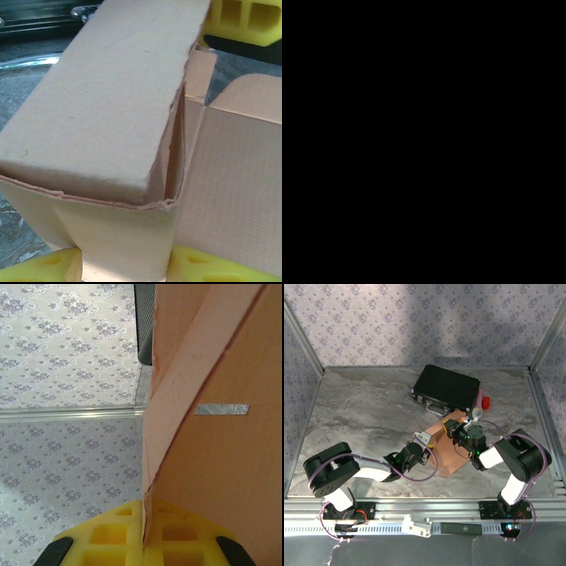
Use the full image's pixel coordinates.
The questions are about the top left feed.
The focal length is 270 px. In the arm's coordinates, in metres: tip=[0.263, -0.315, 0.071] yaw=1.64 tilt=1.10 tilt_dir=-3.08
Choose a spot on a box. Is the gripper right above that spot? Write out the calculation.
Box: pixel (101, 109)
Going straight down, the gripper lands at: (121, 261)
Error right in the image ≈ -0.005 m
Error up in the image ≈ 0.023 m
Image right, in the arm's axes = (cos(yaw), sin(yaw)) = (cos(1.64), sin(1.64)) = (-0.069, 0.998)
Image up, in the arm's axes = (-sin(yaw), cos(yaw)) = (-0.998, -0.069)
Move = error right * image right + error up * image up = -0.005 * (-0.069, 0.998) + 0.023 * (-0.998, -0.069) = (-0.023, -0.007) m
Goal = tip + move = (0.263, -0.315) + (-0.023, -0.007) = (0.240, -0.322) m
Distance to move = sqrt((-0.023)^2 + (-0.007)^2) = 0.024 m
Lined up (within 0.02 m)? 0.024 >= 0.02, so no
